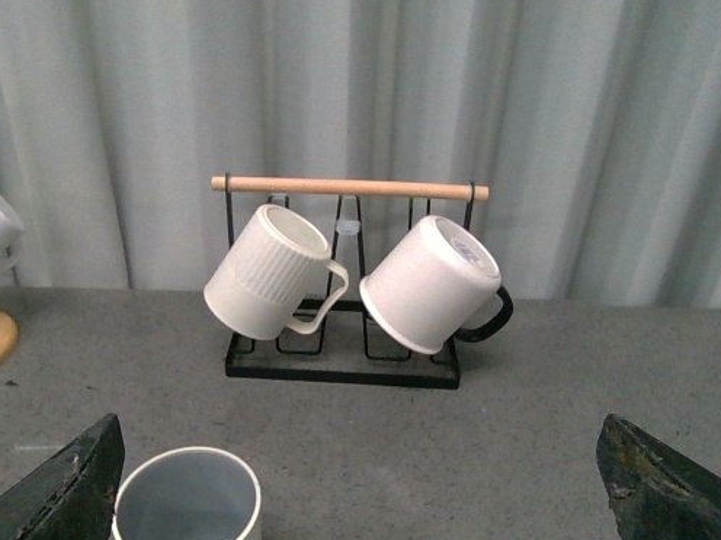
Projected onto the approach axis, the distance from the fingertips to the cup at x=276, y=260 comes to 35.6 centimeters.
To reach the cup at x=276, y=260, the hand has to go left.
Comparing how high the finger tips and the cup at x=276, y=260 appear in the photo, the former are lower.
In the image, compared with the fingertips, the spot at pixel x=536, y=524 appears lower.
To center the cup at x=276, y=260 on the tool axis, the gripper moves 3.0 centimeters left and 14.2 centimeters down.
